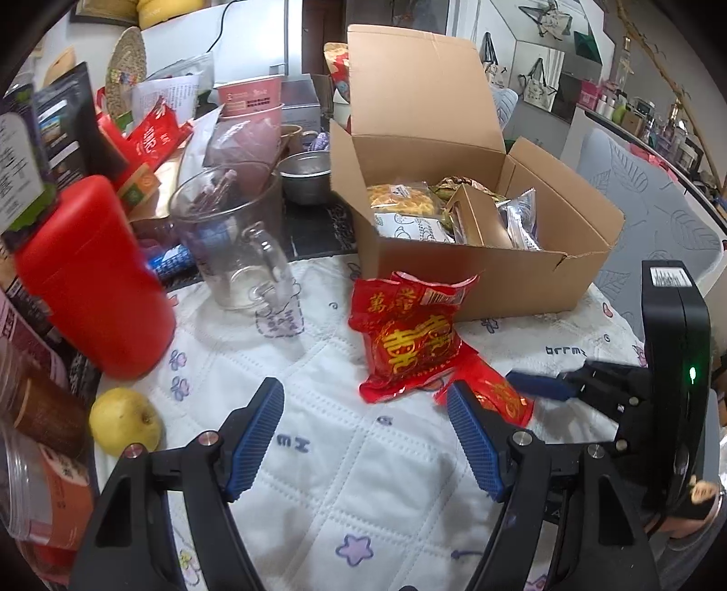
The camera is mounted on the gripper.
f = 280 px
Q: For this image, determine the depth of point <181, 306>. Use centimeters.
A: 23
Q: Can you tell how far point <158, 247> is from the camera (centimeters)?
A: 24
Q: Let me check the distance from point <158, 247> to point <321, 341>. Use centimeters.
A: 21
